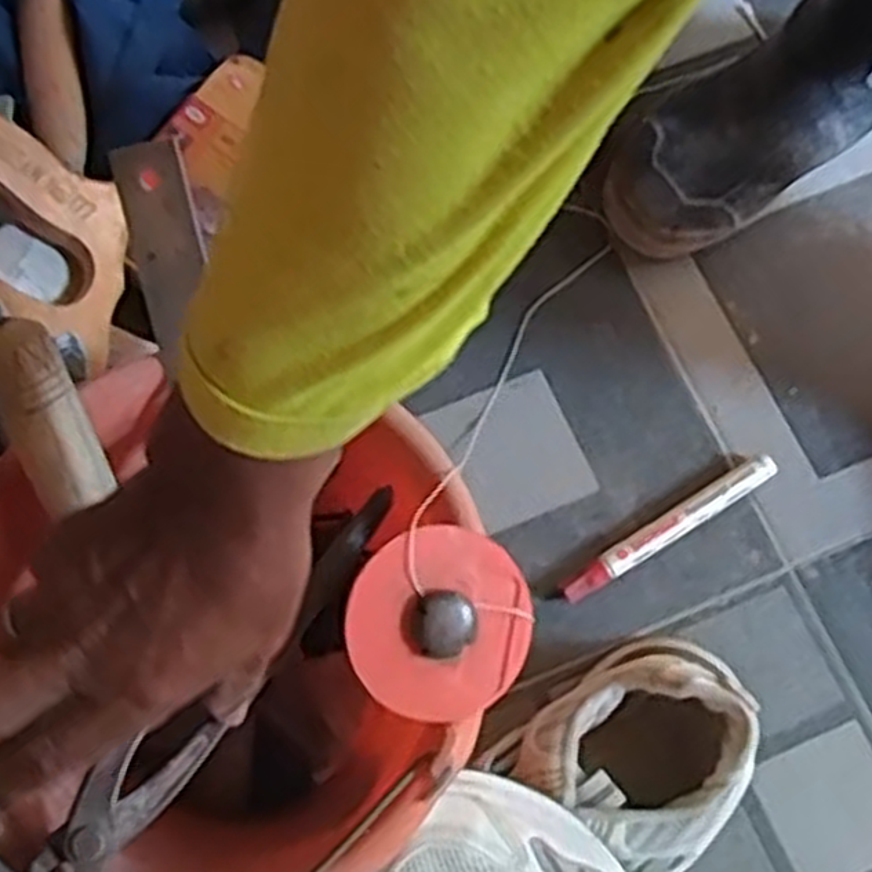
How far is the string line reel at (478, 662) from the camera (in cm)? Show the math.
Opposite edges: (438, 524), (439, 724)
True size across the line of sight ≈ 8.1 cm
Size in pixels = √((439 - 438)² + (724 - 524)²) = 200 px
Focal length ≈ 1070 px
Depth = focal length · true size / size in pixels = 1070 · 8.1 / 200 = 43.3 cm
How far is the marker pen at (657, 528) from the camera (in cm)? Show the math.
Opposite edges: (562, 597), (773, 459)
True size across the line of sight ≈ 14.3 cm
Size in pixels = √((773 - 562)² + (597 - 459)²) = 252 px
Depth = focal length · true size / size in pixels = 1070 · 14.3 / 252 = 60.7 cm
